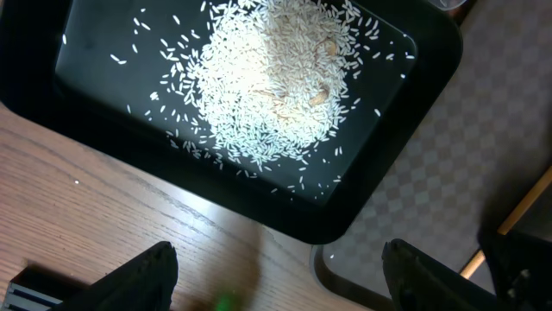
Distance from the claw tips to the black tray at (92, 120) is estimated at 0.20 metres.
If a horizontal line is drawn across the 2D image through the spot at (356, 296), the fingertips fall above it.
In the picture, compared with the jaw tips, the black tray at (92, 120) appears higher.
